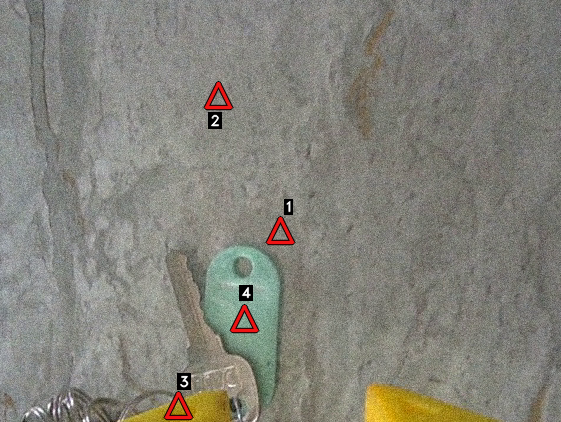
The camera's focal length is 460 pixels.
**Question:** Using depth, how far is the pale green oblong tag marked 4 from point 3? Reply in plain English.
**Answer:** 2.0 in or so.

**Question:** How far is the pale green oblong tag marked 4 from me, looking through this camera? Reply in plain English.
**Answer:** The pale green oblong tag marked 4 sits about 5.2 in away.

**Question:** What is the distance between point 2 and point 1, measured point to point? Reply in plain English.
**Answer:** I get 1.7 in.

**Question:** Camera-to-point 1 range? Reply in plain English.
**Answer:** Approximately 5.1 in.

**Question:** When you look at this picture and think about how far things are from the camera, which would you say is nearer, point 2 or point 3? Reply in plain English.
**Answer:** Point 3 is closer to the camera.

